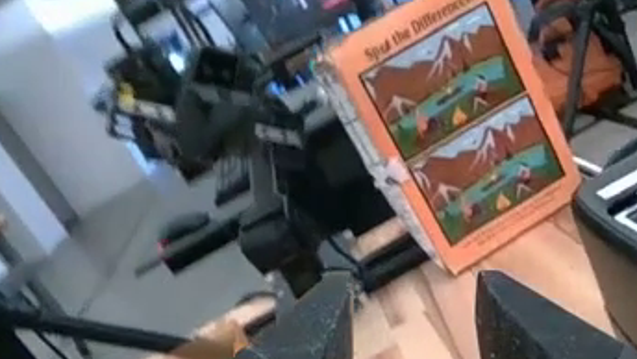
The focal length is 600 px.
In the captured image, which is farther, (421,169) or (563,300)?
(421,169)

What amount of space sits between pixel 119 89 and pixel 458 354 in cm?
40.6

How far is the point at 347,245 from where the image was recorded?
89.2 centimetres

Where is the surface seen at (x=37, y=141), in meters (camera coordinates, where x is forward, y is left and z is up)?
(5.429, 2.452, 0.332)

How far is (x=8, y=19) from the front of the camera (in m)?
5.140

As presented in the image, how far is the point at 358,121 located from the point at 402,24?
116mm

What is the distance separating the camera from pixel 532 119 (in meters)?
0.705

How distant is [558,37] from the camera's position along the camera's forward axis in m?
3.033

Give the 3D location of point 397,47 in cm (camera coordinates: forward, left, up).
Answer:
(66.0, -8.9, 14.7)

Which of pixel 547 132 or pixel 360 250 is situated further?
pixel 360 250

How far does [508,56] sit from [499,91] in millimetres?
42

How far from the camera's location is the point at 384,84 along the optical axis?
0.666 meters

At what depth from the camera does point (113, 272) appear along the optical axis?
4.955 meters

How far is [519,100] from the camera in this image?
2.290 ft

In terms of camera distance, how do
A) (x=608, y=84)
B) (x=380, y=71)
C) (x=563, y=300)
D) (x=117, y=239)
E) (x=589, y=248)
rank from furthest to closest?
1. (x=117, y=239)
2. (x=608, y=84)
3. (x=380, y=71)
4. (x=563, y=300)
5. (x=589, y=248)

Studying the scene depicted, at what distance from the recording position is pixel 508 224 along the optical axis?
714 millimetres

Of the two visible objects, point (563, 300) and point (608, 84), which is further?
point (608, 84)

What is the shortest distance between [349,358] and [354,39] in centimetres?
58.3

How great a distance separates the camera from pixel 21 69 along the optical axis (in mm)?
5267

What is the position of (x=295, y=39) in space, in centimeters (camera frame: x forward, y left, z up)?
(144.0, 5.2, 33.4)

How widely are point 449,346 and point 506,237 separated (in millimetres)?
179

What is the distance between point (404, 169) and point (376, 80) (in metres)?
0.107

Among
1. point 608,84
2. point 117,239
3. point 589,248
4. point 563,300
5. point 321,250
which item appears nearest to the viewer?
point 589,248
